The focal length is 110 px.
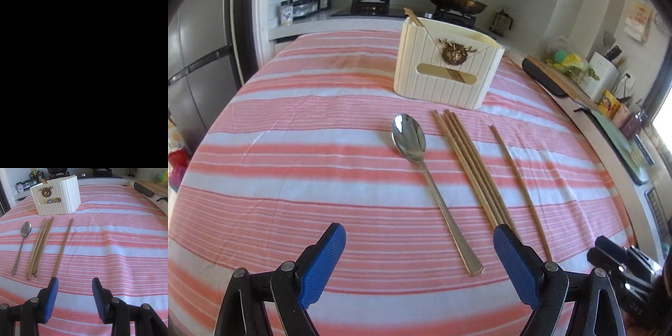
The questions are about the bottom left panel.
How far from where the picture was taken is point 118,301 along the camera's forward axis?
7.6 centimetres

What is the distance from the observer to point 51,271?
19.2 centimetres

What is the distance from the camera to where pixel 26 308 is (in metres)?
0.062

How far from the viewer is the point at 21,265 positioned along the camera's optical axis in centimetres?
20.8

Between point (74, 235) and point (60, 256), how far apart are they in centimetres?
7.5

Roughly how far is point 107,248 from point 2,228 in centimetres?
44.8

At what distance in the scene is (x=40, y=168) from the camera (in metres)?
0.961

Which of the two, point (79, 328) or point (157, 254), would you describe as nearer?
point (79, 328)

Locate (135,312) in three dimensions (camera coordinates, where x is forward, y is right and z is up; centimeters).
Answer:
(6.8, 4.2, -4.9)

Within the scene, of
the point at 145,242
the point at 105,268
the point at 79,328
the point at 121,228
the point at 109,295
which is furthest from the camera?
the point at 121,228

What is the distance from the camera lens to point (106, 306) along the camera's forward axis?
0.237ft

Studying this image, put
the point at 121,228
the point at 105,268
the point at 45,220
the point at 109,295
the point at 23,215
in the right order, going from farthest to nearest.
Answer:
the point at 23,215
the point at 45,220
the point at 121,228
the point at 105,268
the point at 109,295

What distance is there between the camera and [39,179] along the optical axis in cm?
100.3

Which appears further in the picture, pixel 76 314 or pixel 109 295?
pixel 76 314

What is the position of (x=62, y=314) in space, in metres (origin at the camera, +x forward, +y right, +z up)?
(0.133, -0.029, -0.091)

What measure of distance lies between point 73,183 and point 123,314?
388 millimetres

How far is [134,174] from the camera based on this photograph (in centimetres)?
87.0

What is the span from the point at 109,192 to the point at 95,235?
0.414 meters

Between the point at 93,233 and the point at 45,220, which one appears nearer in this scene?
the point at 93,233

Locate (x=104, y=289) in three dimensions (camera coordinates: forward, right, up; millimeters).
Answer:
(93, 20, -34)

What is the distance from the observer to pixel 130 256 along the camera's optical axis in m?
0.200

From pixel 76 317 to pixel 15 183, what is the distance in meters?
1.173

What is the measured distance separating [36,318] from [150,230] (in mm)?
315
